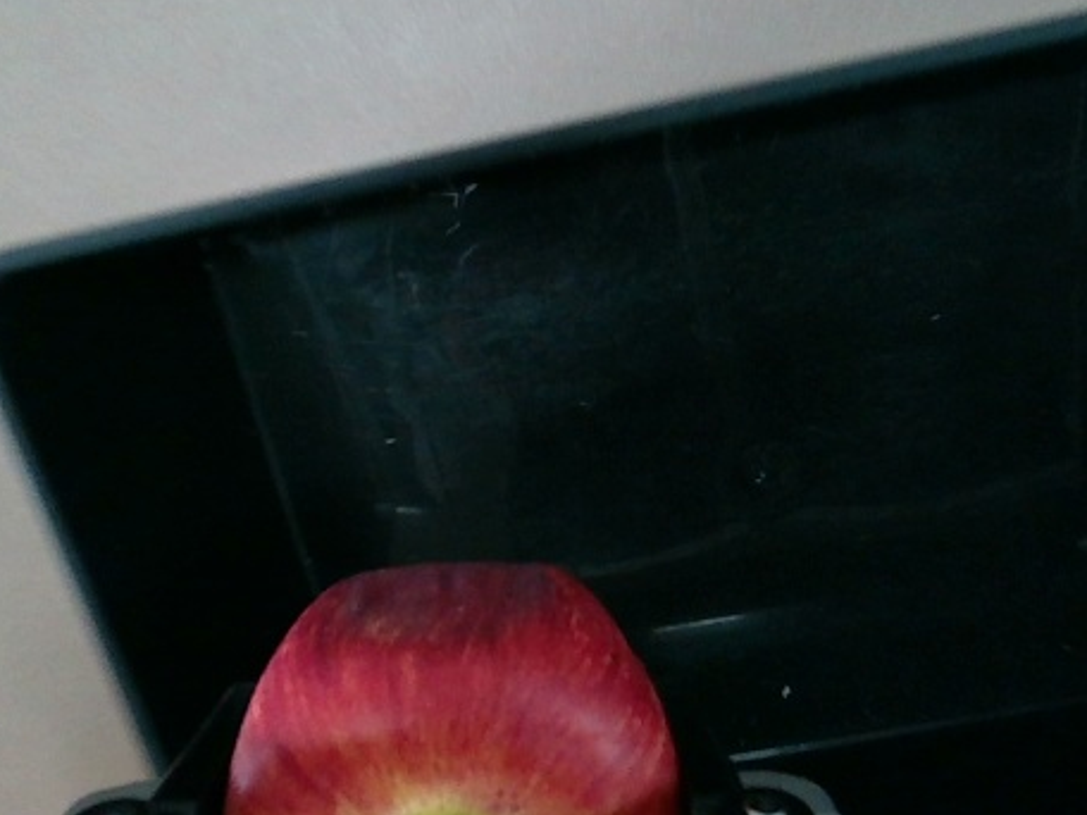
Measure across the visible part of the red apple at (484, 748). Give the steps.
Physical span ≈ 6.3 cm
Edge pixels: (234, 748), (675, 748)
Span in pixels = 675 − 234 = 441 px
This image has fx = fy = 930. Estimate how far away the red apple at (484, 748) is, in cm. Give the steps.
Distance from the camera = focal length × physical span / span in pixels = 930 × 6.3 / 441 = 13.3 cm
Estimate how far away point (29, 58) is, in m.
0.26
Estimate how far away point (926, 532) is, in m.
0.30
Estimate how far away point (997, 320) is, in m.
0.28
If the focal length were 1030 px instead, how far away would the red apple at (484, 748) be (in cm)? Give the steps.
Distance from the camera = focal length × physical span / span in pixels = 1030 × 6.3 / 441 = 14.7 cm
